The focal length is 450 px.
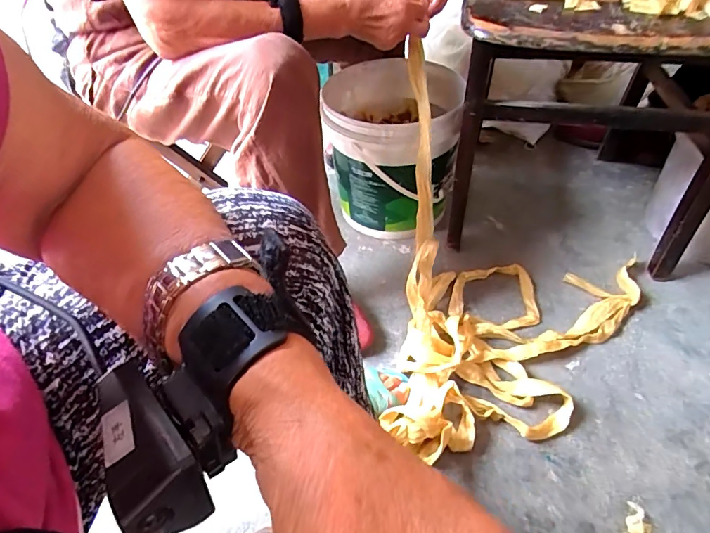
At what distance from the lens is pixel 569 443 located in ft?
2.01

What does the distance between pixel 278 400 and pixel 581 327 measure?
697 mm

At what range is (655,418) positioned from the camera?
0.63m

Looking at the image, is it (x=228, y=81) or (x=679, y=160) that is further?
(x=679, y=160)

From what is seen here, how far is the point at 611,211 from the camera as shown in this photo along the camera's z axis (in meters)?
0.93

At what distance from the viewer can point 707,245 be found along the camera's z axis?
2.563 ft

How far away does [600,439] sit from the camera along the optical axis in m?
0.61

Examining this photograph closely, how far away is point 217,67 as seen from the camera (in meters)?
0.48

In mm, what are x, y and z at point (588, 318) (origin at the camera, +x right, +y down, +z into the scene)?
(385, 86, 741)

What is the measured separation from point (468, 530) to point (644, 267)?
0.87 meters

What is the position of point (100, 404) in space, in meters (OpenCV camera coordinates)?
(-0.165, 0.090, 0.291)

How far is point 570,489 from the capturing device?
0.57m

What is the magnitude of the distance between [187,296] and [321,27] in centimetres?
53.4

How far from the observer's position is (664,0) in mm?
564

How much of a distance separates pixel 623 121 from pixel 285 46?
509 mm

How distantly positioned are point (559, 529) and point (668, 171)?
66.0 cm

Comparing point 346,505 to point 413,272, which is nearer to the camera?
point 346,505

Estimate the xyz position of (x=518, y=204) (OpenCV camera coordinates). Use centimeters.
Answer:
(34.9, -13.3, 95.7)

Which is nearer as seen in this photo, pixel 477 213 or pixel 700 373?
pixel 700 373

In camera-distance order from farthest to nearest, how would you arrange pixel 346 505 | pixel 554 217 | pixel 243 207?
1. pixel 554 217
2. pixel 243 207
3. pixel 346 505

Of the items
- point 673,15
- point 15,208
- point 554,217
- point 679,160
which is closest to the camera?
point 15,208

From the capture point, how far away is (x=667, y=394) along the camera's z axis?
25.94 inches

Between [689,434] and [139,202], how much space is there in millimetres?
736
